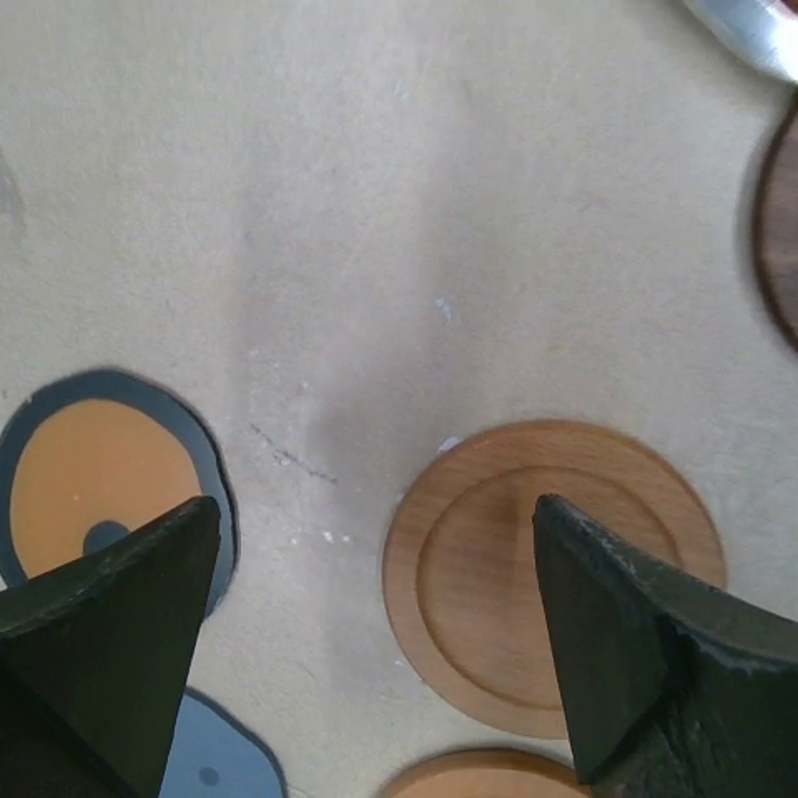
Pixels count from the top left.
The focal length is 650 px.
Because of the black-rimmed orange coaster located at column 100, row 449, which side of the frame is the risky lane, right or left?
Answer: left
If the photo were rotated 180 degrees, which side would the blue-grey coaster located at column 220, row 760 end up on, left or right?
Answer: right
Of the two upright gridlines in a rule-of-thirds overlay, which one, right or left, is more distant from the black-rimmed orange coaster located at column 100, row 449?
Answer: right
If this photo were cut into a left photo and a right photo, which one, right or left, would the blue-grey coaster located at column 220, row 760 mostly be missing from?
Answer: right
